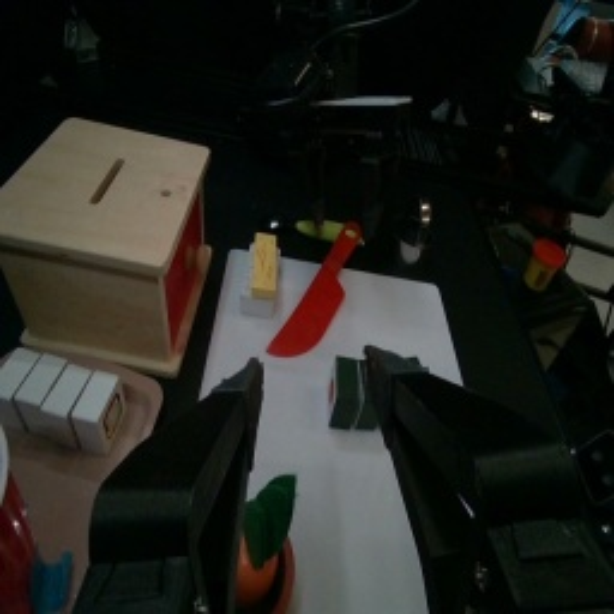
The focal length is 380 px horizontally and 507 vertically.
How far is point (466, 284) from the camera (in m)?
0.529
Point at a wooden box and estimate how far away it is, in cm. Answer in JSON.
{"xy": [106, 255], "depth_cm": 29.9}
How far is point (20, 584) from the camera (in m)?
0.231
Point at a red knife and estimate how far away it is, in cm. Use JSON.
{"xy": [317, 305], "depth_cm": 45.4}
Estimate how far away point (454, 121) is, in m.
0.696
